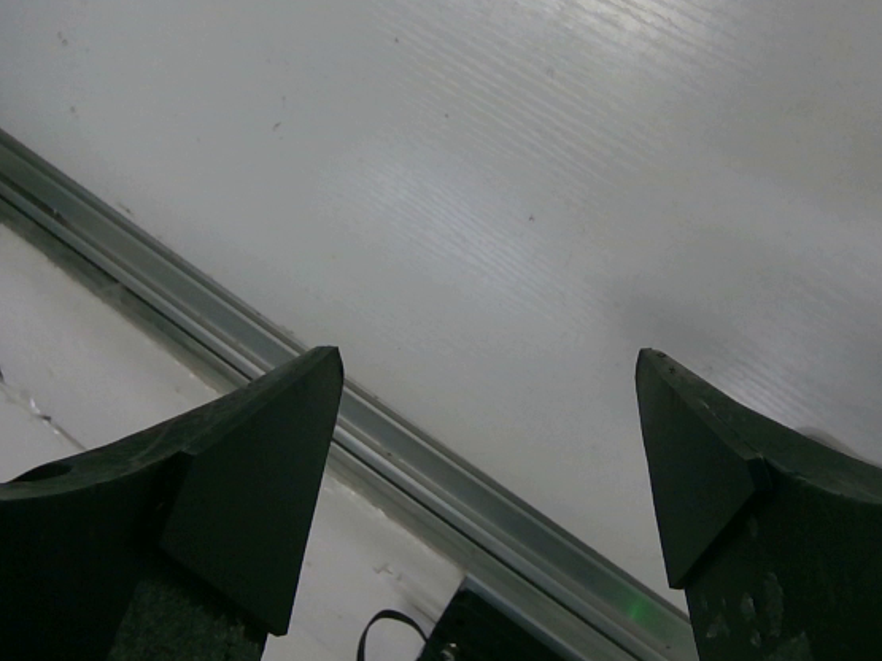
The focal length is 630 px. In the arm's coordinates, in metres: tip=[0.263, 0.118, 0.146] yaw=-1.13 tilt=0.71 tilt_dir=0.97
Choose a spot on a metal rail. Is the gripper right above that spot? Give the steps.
Metal rail: at (599, 614)
Spot straight below the gripper: (621, 250)
Error right in the image ~ -0.002 m
Error up in the image ~ -0.199 m
Image right, in the arm's axes = (cos(yaw), sin(yaw)) = (cos(-1.13), sin(-1.13)) = (0.427, -0.904)
Image up, in the arm's axes = (-sin(yaw), cos(yaw)) = (0.904, 0.427)
Move = error right * image right + error up * image up = -0.002 * (0.427, -0.904) + (-0.199) * (0.904, 0.427) = (-0.181, -0.083) m
Goal = tip + move = (0.263, 0.118) + (-0.181, -0.083) = (0.082, 0.035) m
Length of the move = sqrt((-0.181)**2 + (-0.083)**2) = 0.199 m
Lined up (within 0.02 m)? 0.199 >= 0.02, so no
